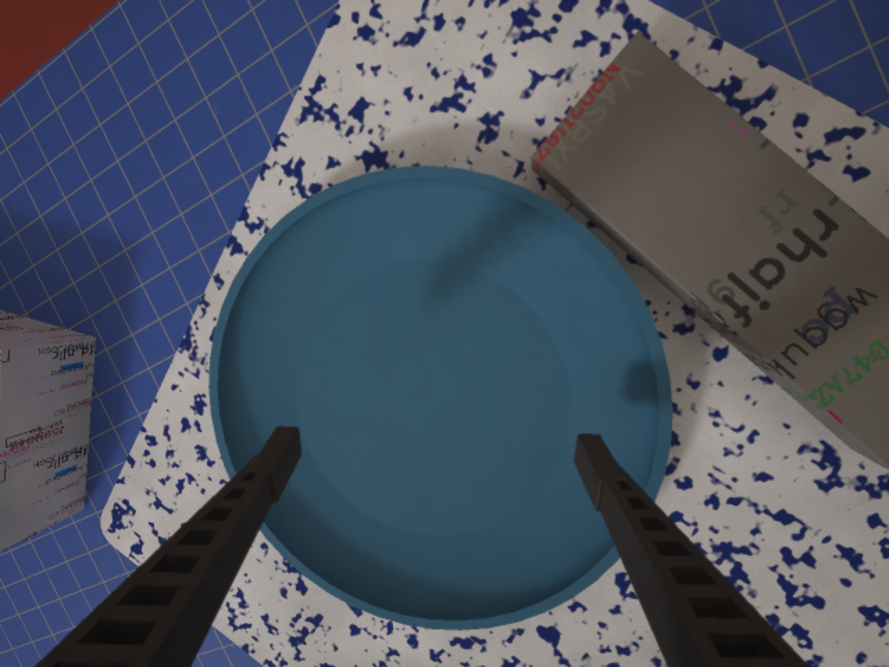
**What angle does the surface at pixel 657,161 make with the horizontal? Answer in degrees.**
~0°

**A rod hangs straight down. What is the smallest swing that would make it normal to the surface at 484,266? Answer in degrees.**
~11°

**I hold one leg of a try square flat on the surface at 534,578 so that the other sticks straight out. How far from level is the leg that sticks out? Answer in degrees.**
~61°

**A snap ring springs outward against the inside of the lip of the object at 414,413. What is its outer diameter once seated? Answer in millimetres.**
~200 mm

